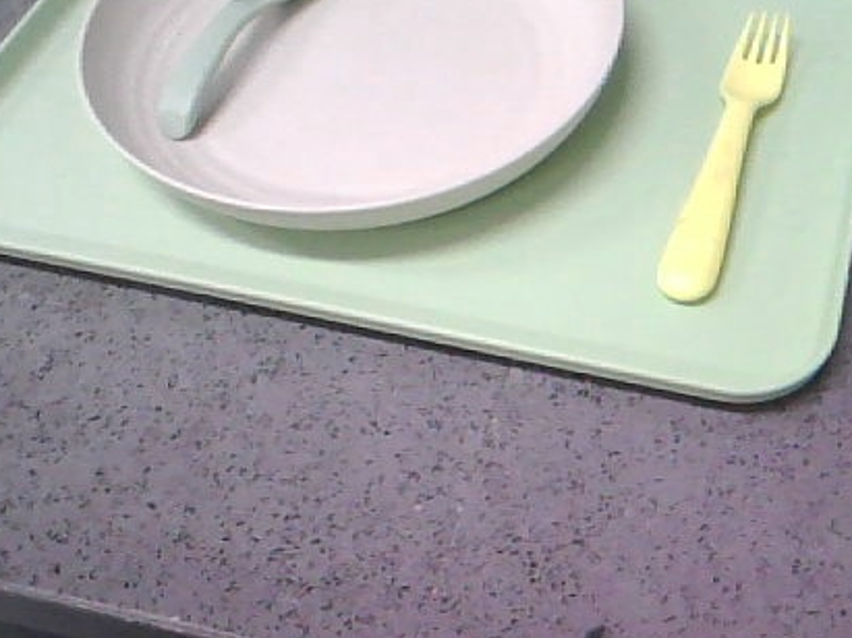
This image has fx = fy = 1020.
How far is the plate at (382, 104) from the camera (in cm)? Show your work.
Real span ~ 19.7 cm
Edge pixels: (90, 107), (589, 107)
Span in the image = 589 - 90 = 499 px
Depth = focal length * real span / span in the image = 1020 * 19.7 / 499 = 40.3 cm
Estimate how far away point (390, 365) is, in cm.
37.1
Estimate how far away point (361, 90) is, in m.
0.442
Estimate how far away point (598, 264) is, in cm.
39.0
